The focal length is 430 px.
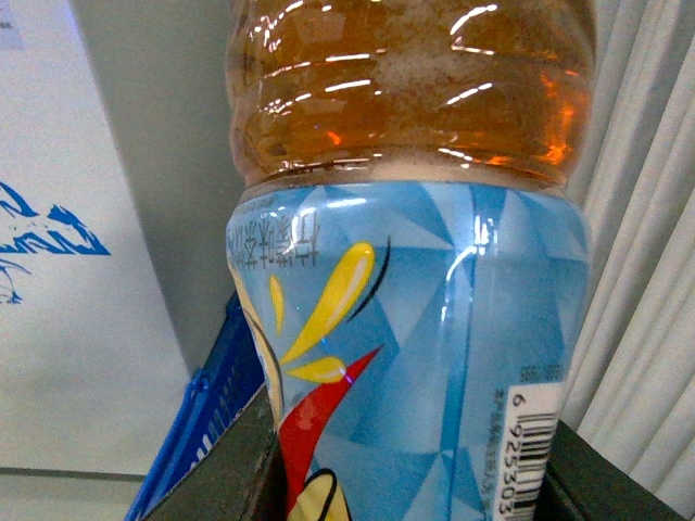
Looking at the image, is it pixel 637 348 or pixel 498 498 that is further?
pixel 637 348

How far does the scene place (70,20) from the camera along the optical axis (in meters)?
0.265

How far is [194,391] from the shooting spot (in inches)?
18.03

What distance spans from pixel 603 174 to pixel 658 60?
101 mm

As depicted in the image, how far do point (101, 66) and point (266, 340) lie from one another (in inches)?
11.95

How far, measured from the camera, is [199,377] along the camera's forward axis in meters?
0.468

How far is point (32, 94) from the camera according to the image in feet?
0.961

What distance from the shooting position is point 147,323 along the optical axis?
420mm

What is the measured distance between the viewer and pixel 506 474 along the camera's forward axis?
0.063 metres

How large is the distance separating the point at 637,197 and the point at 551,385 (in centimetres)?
37.7

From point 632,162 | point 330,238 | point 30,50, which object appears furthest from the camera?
point 632,162

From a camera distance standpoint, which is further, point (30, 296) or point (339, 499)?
point (30, 296)

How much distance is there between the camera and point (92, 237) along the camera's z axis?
366 mm

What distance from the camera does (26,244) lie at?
1.228 ft

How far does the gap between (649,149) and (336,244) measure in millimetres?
393

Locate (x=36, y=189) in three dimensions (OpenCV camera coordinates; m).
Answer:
(-0.247, -0.061, 0.340)

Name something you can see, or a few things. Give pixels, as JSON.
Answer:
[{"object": "drink", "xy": [413, 272]}]

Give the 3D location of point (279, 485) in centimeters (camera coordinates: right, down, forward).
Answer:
(-1.1, 3.7, 7.2)
